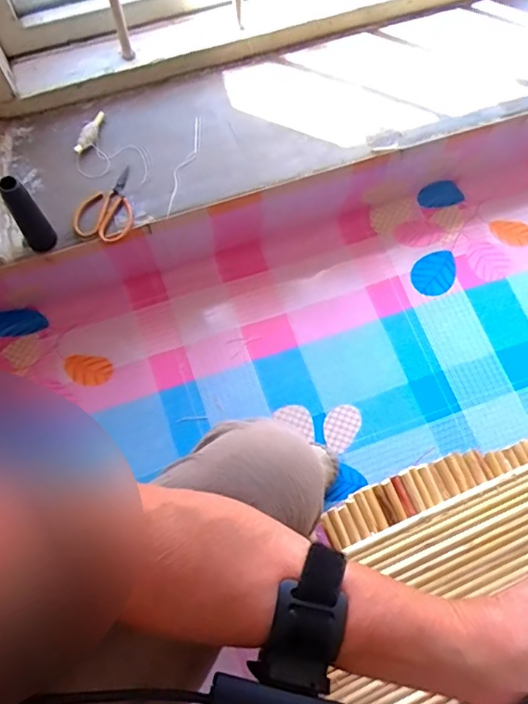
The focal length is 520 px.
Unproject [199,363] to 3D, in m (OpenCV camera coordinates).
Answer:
(-0.101, 0.018, 0.811)

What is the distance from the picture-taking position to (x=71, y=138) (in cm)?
72.5

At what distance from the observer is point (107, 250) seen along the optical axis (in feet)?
2.340

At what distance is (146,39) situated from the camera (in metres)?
0.720

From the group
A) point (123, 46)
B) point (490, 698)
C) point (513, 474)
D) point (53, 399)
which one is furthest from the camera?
point (53, 399)

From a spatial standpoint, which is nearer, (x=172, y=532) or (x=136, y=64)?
(x=172, y=532)

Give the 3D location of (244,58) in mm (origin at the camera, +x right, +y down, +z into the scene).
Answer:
(-28, -428, 753)

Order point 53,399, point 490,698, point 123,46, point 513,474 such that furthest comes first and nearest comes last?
point 53,399, point 123,46, point 513,474, point 490,698

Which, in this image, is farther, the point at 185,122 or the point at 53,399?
the point at 53,399

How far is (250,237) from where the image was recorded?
31.75 inches

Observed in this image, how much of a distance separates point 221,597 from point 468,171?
2.701ft

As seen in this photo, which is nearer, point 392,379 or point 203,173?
point 203,173

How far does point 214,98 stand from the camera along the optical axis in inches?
29.57

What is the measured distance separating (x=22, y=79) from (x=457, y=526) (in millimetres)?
793

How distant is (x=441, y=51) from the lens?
80.2cm

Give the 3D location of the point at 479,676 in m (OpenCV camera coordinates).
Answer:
(0.104, 0.156, 0.248)

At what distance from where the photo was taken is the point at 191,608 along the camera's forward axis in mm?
264

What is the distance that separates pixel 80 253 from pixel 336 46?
0.487m

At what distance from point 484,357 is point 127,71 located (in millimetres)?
676

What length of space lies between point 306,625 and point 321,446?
48.7cm

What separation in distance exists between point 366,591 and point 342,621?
0.020m

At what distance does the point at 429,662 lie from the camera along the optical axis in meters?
0.255

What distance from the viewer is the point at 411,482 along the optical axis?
490 mm
